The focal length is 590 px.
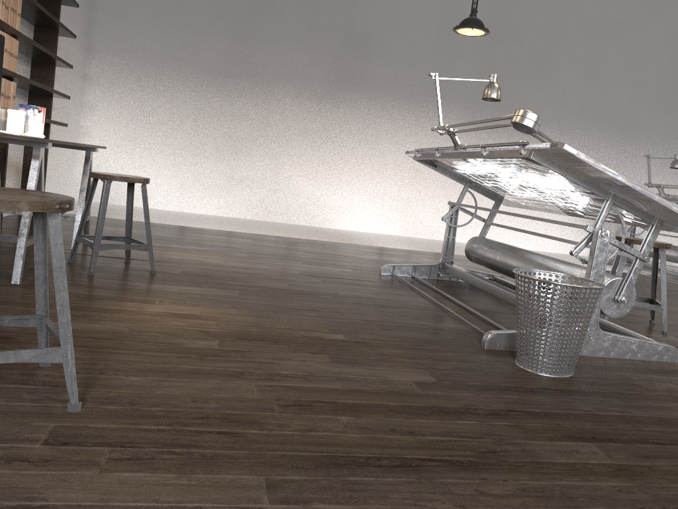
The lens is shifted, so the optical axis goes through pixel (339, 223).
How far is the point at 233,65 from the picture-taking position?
7.09 metres

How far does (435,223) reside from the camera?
779 cm

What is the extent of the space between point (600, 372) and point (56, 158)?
18.2 feet

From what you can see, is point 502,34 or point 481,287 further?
point 502,34

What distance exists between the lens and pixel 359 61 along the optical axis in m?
7.38

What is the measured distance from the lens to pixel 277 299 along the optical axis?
2991mm

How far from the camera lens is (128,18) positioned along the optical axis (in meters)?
6.81

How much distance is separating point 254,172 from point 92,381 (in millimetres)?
5721

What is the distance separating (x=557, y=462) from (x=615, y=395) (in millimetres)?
757

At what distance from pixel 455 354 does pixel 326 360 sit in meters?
0.60

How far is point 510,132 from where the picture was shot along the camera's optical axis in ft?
25.8

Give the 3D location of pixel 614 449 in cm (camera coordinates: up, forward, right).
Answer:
(-63, 166, 78)

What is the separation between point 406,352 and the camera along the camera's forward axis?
2.34 m

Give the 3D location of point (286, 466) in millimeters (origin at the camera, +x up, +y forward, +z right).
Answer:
(-547, 1321, -119)

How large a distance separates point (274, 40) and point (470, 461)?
645 centimetres

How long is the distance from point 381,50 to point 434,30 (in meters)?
0.76

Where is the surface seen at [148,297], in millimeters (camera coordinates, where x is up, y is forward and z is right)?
(-339, 2690, -873)

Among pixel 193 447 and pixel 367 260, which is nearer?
pixel 193 447

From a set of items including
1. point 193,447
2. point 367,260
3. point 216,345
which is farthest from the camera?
point 367,260

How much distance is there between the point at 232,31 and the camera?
7.05m

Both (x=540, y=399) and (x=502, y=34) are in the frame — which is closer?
(x=540, y=399)

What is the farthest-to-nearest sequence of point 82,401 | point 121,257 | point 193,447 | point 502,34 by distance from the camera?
1. point 502,34
2. point 121,257
3. point 82,401
4. point 193,447

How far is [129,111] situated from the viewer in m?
6.91
